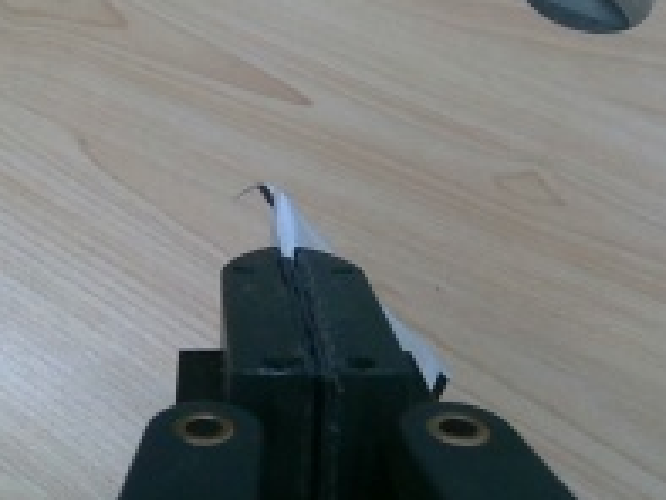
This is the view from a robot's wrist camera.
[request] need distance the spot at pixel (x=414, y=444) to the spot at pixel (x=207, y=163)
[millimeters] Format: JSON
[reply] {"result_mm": 167}
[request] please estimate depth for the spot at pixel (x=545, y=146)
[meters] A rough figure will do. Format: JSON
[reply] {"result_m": 0.25}
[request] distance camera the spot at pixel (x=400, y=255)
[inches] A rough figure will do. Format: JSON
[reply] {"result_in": 9}
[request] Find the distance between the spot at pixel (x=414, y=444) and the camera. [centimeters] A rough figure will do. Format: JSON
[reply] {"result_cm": 7}
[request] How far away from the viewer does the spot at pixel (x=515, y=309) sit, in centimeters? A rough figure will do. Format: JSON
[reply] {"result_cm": 21}
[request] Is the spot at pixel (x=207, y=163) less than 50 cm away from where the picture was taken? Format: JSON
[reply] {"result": true}
